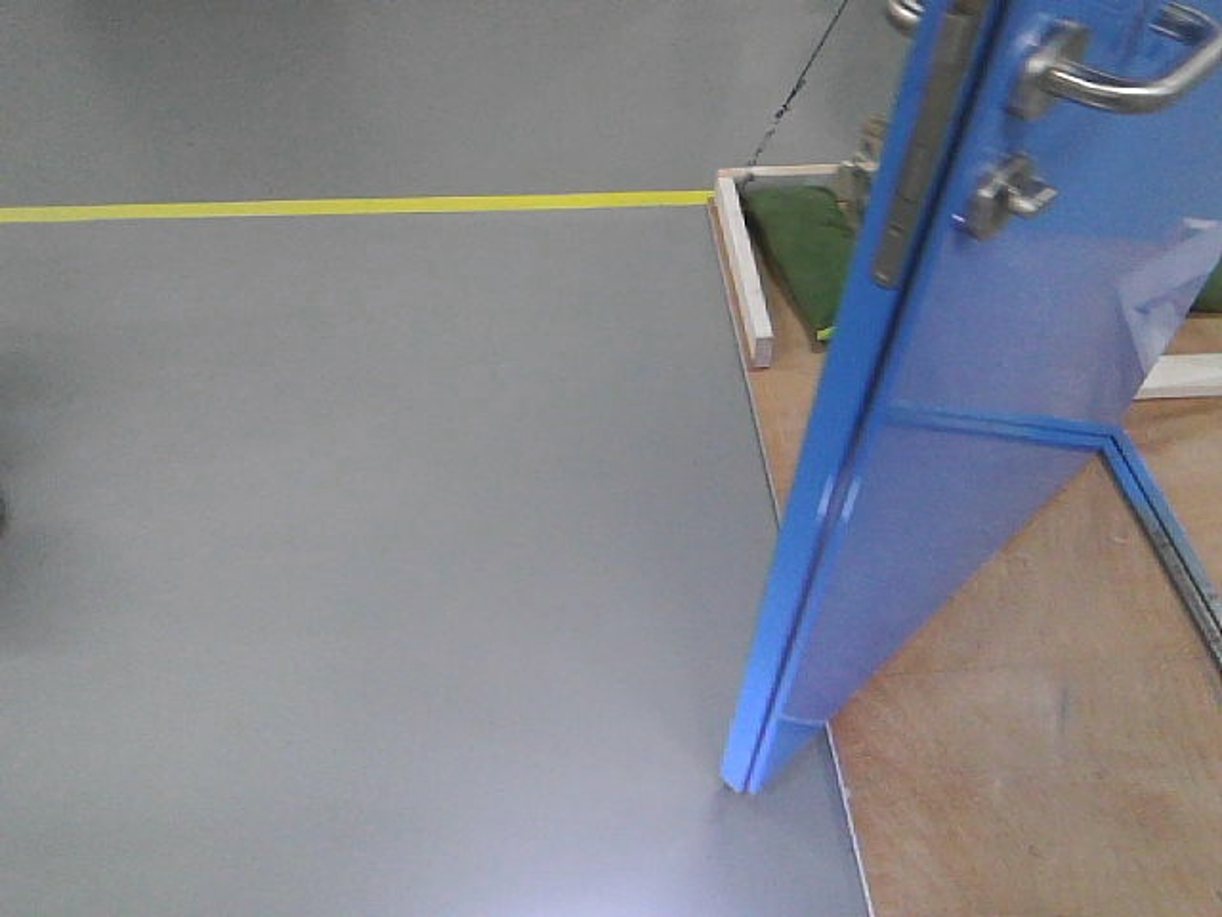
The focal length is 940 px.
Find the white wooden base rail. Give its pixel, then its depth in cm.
(1173, 375), 170.6 cm
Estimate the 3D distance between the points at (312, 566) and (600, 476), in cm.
50.2
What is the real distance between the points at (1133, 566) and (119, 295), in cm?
197.4
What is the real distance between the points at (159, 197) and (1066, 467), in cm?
202.9
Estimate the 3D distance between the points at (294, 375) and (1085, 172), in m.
1.45
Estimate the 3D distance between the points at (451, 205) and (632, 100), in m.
0.65
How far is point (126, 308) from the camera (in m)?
1.94
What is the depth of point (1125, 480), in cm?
158.2
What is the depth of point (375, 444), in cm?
168.5
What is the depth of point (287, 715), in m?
1.38
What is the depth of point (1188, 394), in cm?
169.5
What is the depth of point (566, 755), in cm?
132.6
